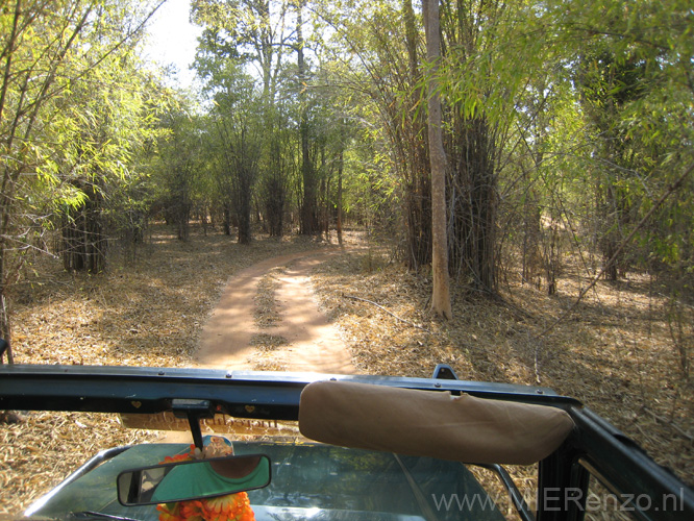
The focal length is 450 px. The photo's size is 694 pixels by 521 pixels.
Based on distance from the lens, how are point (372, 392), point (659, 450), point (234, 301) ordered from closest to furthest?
point (372, 392) < point (659, 450) < point (234, 301)

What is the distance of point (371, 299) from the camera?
7.54m

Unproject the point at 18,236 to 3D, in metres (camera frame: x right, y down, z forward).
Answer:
(-2.47, -0.18, 3.36)

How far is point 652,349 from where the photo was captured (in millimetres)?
4789

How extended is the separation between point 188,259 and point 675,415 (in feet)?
35.7

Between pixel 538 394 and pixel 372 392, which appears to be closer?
pixel 372 392

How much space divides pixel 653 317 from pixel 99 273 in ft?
27.6

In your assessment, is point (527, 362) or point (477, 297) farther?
point (477, 297)

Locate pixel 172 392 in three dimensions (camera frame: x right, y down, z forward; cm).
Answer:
(-53, 40, 135)

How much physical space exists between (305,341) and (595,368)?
11.1 ft

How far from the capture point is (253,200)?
1914 cm

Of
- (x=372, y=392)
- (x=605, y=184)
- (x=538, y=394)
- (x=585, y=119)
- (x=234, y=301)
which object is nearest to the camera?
(x=372, y=392)

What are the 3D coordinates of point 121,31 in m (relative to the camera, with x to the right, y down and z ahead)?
(-2.66, -2.70, 5.27)

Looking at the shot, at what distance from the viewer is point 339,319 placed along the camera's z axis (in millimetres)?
6793

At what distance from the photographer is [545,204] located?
6.14 meters

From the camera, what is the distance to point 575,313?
22.5ft

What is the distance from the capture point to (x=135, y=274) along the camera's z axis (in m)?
9.17

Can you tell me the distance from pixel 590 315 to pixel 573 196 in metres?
2.13

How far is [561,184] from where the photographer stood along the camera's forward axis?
5.40 metres

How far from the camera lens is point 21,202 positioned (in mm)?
3605

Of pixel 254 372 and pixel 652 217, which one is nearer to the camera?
pixel 254 372

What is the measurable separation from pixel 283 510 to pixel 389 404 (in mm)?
530

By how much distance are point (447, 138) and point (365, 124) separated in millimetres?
2171
